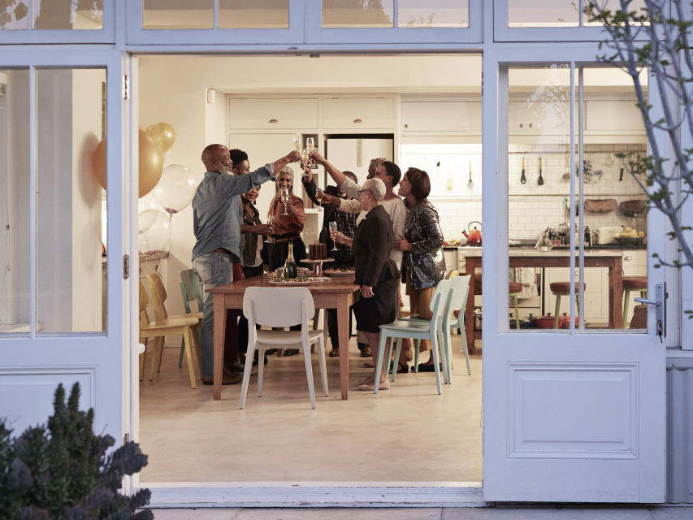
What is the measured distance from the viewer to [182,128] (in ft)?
28.8

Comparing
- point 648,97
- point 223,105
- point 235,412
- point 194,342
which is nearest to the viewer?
point 648,97

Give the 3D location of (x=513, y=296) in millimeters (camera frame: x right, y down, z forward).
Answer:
(720, 156, 3613)

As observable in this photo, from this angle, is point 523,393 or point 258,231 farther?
point 258,231

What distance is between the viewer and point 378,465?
4329 mm

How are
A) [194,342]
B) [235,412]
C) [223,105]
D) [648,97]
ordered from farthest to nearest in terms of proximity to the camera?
[223,105]
[194,342]
[235,412]
[648,97]

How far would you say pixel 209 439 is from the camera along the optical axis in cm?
493

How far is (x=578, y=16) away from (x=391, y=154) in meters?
6.12

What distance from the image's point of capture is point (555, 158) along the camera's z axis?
3.54 meters

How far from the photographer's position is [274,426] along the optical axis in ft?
17.3

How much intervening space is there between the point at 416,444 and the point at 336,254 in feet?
11.4

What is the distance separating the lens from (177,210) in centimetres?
807

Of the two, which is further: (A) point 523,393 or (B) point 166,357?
(B) point 166,357

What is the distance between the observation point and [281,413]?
5.62 m

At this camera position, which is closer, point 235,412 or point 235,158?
point 235,412

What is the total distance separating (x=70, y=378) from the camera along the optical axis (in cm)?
351

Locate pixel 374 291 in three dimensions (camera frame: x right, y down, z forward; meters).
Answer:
(0.21, 0.23, 6.26)

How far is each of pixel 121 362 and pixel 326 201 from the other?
4.23 metres

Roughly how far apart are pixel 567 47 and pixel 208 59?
6.06m

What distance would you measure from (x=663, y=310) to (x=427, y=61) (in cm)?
621

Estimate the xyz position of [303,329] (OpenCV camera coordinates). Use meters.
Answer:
(-0.30, 0.48, 5.79)

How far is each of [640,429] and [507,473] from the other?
580 mm

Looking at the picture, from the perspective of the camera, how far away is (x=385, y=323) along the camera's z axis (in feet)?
20.5
